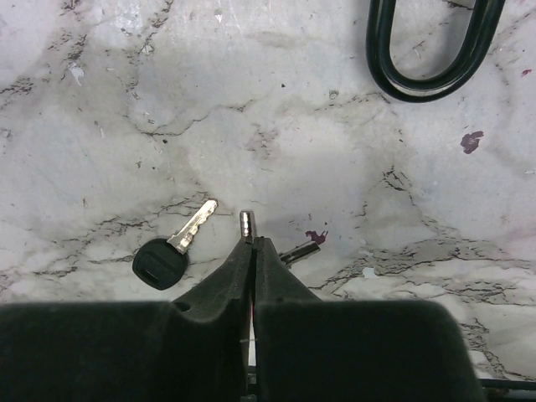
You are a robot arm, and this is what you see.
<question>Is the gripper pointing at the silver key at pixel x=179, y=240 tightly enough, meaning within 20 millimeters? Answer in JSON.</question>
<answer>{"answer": false}</answer>
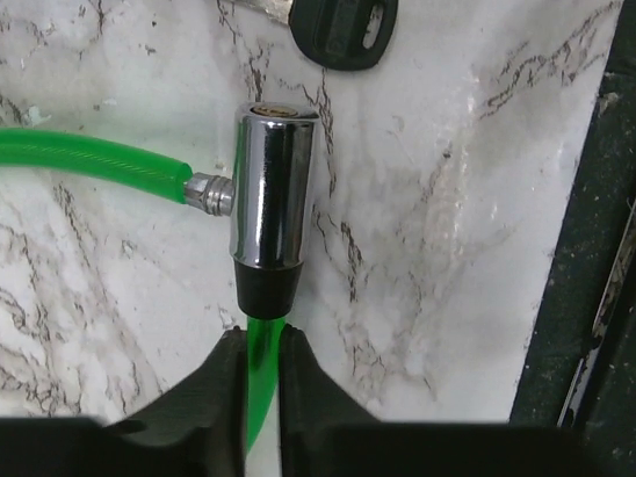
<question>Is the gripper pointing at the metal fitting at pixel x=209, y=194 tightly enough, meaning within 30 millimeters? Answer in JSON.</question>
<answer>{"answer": false}</answer>
